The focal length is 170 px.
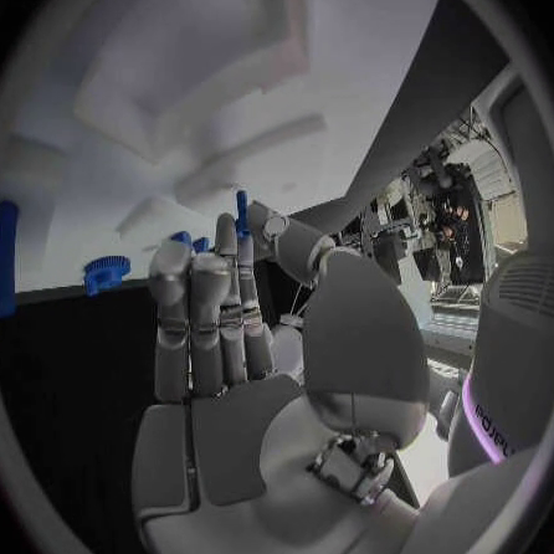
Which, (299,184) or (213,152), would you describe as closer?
(213,152)

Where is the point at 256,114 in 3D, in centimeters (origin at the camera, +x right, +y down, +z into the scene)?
(-1.0, -6.7, 7.0)

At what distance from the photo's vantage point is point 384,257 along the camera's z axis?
120.3cm

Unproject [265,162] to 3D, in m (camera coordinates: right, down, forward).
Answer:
(-0.008, -0.063, 0.104)

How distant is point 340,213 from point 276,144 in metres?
0.297

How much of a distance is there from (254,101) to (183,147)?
42 mm

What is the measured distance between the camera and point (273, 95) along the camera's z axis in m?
0.062

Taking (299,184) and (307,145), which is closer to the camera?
(307,145)

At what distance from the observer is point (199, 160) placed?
87mm

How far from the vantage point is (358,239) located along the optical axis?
115.0 centimetres

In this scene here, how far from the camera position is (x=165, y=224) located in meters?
0.134

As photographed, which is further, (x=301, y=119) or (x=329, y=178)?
(x=329, y=178)

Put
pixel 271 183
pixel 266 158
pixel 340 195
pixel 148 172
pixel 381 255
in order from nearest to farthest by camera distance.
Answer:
pixel 148 172
pixel 266 158
pixel 271 183
pixel 340 195
pixel 381 255

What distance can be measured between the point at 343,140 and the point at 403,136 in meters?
0.072

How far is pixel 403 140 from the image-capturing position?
4.67 inches

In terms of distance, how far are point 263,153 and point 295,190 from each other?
0.258 ft

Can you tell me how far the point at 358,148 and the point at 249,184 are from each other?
9.9 centimetres

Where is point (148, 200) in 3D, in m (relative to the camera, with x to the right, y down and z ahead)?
(-0.094, -0.045, 0.096)

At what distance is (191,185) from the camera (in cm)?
10.1

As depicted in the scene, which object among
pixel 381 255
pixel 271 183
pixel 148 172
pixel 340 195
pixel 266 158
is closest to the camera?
pixel 148 172

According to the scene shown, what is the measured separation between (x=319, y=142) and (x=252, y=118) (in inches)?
2.13

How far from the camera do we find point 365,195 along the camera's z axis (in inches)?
10.54

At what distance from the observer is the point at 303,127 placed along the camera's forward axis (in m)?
0.086
